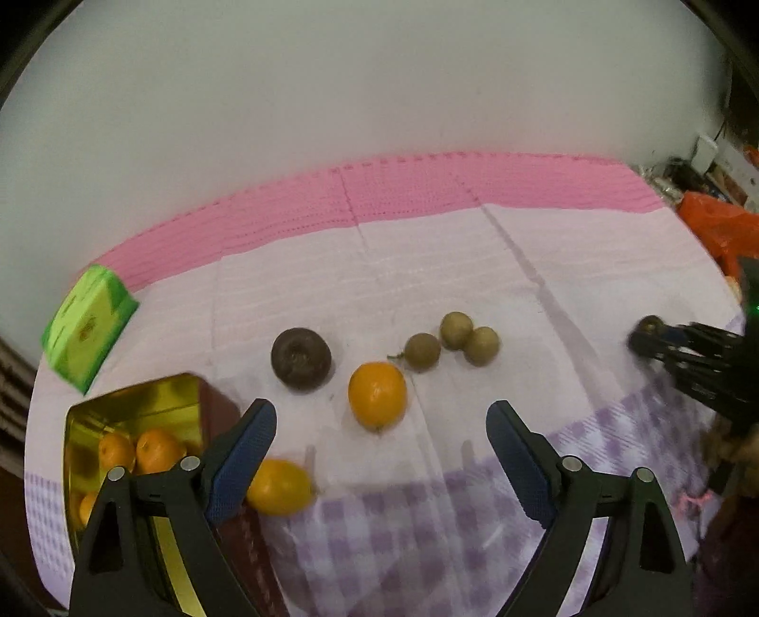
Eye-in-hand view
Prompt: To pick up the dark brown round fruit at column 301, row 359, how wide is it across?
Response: About 4.2 cm

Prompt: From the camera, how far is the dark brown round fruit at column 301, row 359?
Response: About 18.3 cm

